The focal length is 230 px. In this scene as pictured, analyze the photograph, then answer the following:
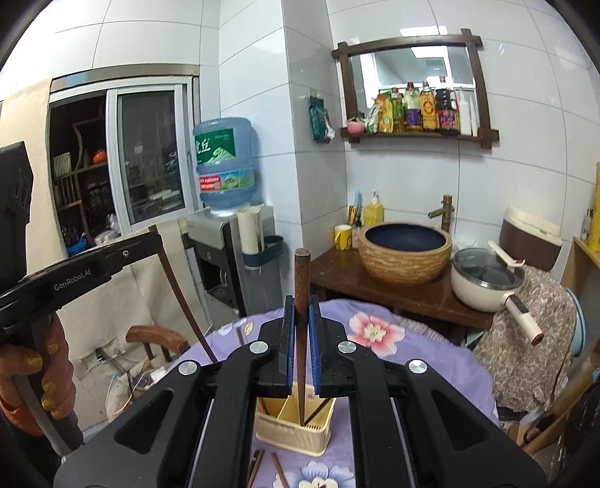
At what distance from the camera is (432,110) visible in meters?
0.73

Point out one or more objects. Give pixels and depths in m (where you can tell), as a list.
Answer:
- basin (405, 252)
- purple flowered cloth (394, 338): 0.528 m
- lidded pot (484, 282): 0.504 m

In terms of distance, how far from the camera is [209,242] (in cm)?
92.0

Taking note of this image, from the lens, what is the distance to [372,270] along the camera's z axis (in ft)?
2.64

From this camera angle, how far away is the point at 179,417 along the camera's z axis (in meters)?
0.04

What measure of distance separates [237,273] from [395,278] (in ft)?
2.06

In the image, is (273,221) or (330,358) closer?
(330,358)

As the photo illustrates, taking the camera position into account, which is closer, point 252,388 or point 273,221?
point 252,388

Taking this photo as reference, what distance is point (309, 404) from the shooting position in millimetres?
299

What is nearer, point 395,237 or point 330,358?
point 330,358

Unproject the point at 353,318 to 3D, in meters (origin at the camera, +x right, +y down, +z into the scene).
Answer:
(0.153, 0.216, 0.621)

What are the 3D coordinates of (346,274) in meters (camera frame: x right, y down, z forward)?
(0.188, 0.130, 0.909)

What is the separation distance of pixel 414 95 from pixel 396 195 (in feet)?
1.64

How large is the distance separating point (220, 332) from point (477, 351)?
2.740ft

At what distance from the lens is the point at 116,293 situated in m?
0.79

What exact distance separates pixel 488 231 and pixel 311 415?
104.7 cm

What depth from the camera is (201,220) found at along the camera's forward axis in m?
0.93

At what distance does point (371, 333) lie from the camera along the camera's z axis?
0.57m
